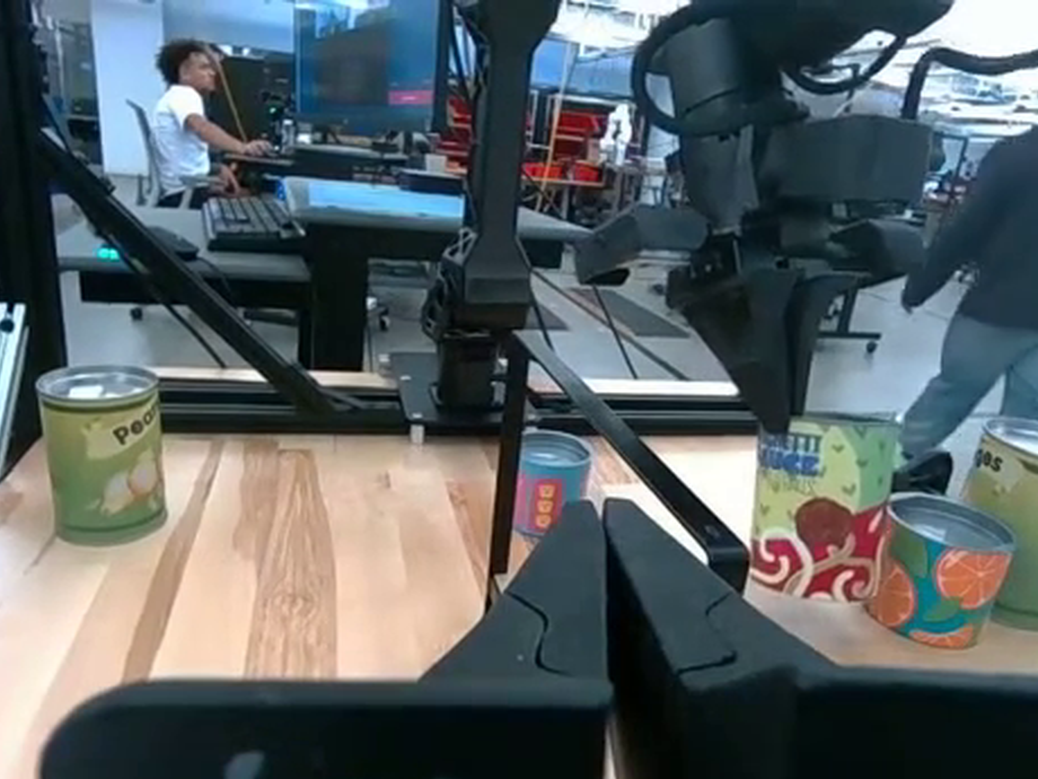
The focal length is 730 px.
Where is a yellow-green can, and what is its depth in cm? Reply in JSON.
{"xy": [98, 403], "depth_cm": 42.9}
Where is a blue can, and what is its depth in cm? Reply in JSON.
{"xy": [556, 464], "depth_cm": 51.7}
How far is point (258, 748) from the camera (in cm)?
3.5
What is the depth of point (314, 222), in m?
1.055
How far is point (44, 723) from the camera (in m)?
0.034
